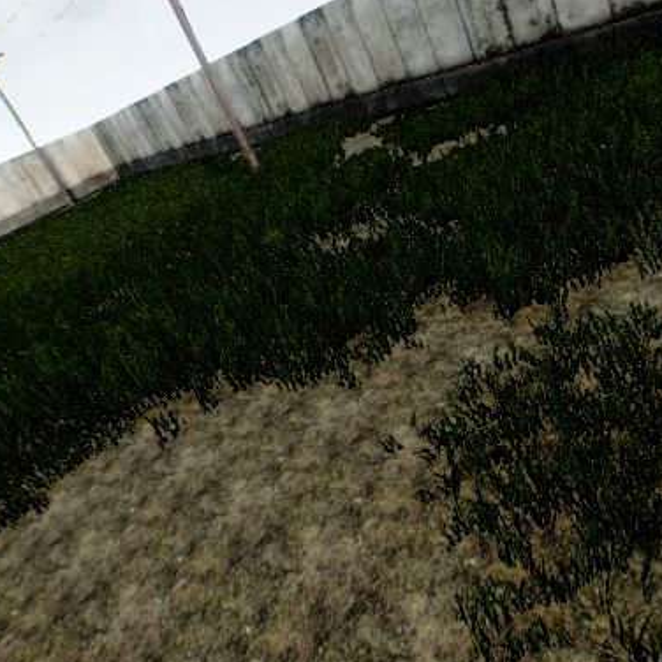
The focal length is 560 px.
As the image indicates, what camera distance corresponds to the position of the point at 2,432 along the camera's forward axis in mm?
7398

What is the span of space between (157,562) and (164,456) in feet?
4.39

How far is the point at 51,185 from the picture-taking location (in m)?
34.5

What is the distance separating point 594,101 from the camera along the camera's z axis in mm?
8431

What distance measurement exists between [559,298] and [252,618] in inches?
129

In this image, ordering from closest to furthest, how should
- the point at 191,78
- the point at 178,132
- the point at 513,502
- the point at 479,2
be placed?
the point at 513,502
the point at 479,2
the point at 191,78
the point at 178,132

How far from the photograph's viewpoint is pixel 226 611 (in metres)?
3.90

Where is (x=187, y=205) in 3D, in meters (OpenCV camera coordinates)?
(-3.94, -3.56, 15.59)

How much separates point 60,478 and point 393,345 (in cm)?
372

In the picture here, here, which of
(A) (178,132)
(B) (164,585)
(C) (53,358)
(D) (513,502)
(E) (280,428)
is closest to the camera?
(D) (513,502)

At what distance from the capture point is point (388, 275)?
6.31 metres

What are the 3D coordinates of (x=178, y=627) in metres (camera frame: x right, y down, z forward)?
(-0.94, 1.83, 3.98)

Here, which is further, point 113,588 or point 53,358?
point 53,358

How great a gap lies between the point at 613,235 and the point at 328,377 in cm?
302

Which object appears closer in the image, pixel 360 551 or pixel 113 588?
pixel 360 551

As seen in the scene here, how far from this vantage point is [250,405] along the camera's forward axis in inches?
231

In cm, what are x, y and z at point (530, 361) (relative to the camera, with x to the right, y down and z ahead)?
(159, 22, 443)

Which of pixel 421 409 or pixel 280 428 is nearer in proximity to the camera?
pixel 421 409

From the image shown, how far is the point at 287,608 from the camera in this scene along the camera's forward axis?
12.2 ft

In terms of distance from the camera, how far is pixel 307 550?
13.1 ft

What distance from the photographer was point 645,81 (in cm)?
801

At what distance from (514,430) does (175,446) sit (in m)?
3.42

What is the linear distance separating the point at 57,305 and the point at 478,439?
10.4 meters
